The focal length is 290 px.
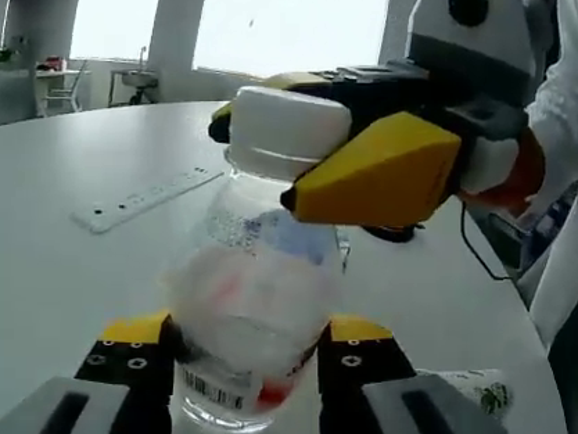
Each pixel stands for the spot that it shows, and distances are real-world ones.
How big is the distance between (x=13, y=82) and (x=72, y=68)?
10.536 feet

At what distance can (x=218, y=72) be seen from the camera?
249.3 cm

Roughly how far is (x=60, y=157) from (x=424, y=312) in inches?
23.77

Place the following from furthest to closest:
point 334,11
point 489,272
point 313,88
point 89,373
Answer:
point 334,11
point 489,272
point 313,88
point 89,373

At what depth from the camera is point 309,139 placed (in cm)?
6.8

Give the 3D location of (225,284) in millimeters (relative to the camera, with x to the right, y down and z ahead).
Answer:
(-17, 19, 79)

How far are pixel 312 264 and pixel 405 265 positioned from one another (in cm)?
33.7

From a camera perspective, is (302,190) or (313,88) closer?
(302,190)

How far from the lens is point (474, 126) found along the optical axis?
0.084 m

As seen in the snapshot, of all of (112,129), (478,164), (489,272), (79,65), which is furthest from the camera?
(79,65)

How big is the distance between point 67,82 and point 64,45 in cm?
161.0

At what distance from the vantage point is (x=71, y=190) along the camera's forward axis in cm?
31.8

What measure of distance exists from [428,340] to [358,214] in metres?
0.254

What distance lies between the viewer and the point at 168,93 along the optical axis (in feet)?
8.838

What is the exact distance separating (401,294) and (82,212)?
0.388 m

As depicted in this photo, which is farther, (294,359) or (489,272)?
(489,272)

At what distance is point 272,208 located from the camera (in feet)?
0.257

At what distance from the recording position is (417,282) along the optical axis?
34.5 centimetres

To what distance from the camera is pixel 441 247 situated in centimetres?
45.5

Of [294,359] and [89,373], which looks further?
[294,359]

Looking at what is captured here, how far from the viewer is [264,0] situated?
2144mm

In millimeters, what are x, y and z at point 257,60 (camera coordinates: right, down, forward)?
(-260, -1431, 2396)

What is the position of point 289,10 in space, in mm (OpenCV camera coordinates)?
(64, -1821, 2135)
